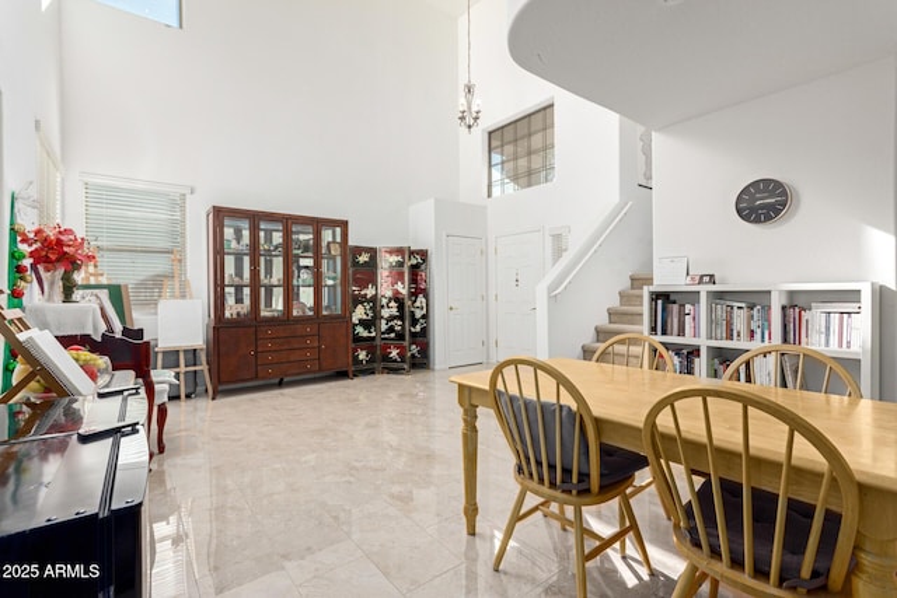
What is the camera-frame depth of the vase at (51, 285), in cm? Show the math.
Edges: (55, 269), (54, 303)
Physical size across the view: about 20.7 cm
Apparent size = sqrt((55 - 54)^2 + (303 - 269)^2) = 34 px
Focal length: about 460 px
Depth = focal length * physical size / apparent size = 460 * 20.7 / 34 = 280.1 cm
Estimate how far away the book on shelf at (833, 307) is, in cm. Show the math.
Edges: (810, 306), (861, 307)
Physical size across the view: about 30.6 cm
Apparent size = sqrt((861 - 810)^2 + (307 - 306)^2) = 51 px
Depth = focal length * physical size / apparent size = 460 * 30.6 / 51 = 276.0 cm
